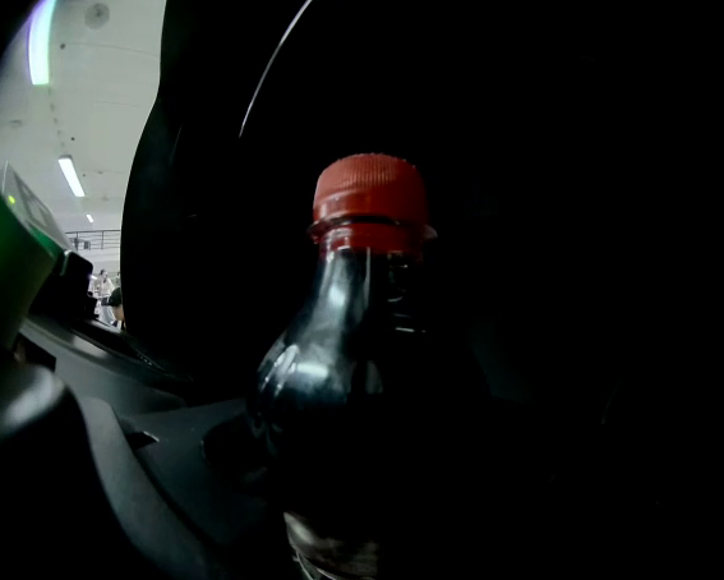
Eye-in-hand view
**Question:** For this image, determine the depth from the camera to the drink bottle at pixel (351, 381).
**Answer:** ~70 mm

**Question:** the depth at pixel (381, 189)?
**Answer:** ~77 mm

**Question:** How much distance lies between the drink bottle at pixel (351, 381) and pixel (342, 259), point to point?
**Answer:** ~51 mm

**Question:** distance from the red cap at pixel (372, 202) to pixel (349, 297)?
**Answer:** ~41 mm

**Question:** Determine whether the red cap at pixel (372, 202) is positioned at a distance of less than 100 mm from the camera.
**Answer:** yes

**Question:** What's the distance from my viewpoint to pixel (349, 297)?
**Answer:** ~80 mm

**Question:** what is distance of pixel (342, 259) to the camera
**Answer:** ~84 mm

